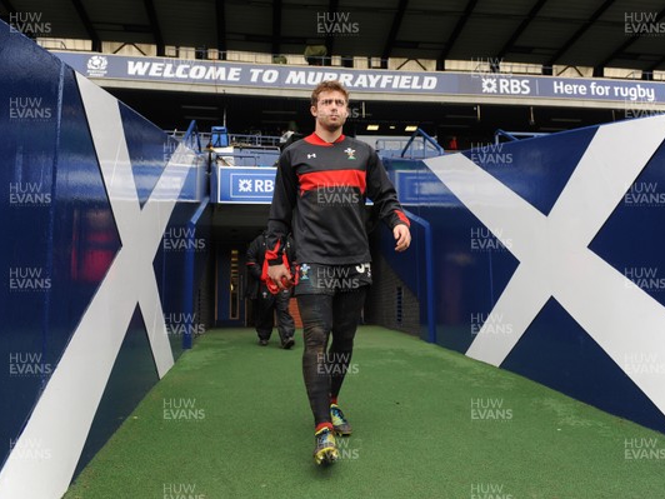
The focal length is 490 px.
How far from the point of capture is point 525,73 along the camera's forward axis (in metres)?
20.7

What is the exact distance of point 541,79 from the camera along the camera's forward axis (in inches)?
648

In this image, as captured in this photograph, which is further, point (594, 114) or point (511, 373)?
point (594, 114)

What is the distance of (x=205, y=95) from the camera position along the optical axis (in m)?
15.8

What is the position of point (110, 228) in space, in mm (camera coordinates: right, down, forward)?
(-1234, -118, 2793)

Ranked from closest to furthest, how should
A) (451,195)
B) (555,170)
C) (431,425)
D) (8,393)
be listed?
(8,393), (431,425), (555,170), (451,195)

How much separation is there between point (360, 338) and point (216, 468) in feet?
18.1

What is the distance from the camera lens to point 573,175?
3.74m

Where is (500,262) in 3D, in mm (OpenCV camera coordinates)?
(1638, 122, 4764)

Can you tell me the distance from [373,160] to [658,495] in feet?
6.76

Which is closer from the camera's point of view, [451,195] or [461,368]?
[461,368]

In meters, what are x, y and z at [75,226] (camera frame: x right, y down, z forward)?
(-1.15, -0.10, 2.26)

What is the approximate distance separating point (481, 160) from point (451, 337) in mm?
2141

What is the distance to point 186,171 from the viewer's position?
6002mm

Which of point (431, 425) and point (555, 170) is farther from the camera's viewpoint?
point (555, 170)

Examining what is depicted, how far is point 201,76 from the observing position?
15.5m

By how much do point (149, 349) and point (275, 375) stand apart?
1.20 metres

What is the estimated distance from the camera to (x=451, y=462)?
7.92 feet

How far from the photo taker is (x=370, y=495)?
2.05 m

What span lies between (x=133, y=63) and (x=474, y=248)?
13728mm

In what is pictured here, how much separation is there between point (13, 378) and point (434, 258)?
5.44 meters

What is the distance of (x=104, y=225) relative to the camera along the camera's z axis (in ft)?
8.80

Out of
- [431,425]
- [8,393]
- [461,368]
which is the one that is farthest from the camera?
[461,368]
